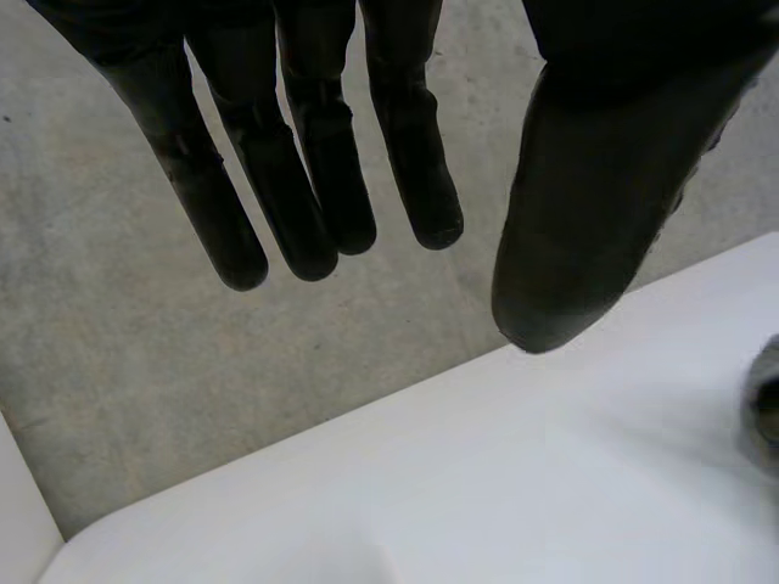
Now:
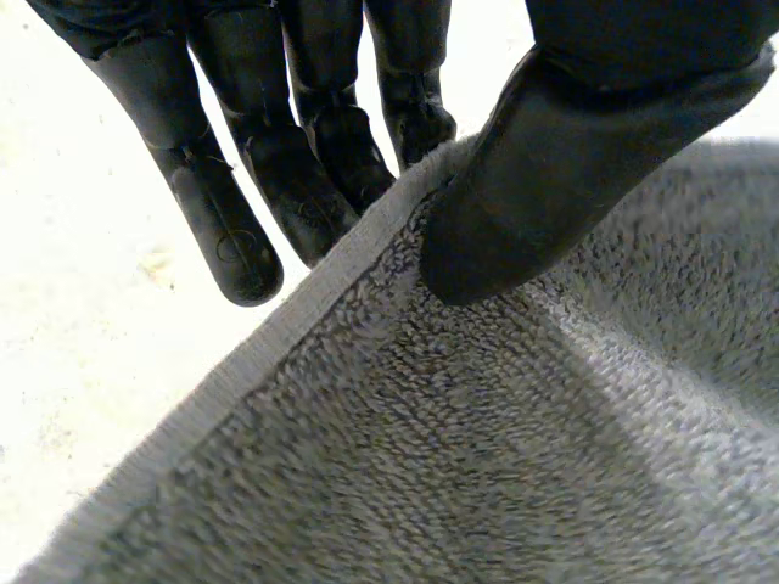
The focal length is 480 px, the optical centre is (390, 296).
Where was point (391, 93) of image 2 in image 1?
moved
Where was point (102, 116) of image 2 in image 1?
out of view
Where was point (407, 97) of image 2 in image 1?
moved
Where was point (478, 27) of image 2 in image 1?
out of view
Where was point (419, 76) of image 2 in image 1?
moved
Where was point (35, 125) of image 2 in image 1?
out of view
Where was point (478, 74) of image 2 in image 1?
out of view
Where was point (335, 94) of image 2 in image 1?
moved
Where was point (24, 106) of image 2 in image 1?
out of view
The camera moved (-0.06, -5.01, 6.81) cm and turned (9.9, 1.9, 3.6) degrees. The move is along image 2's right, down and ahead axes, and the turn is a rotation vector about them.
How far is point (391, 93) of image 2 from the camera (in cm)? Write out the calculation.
Same point in image 1: it moved, so can't triangulate
Estimated depth ~ 14.4 cm
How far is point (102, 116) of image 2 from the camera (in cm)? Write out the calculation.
Same point in image 1: out of view, so can't triangulate
Estimated depth ~ 52.6 cm
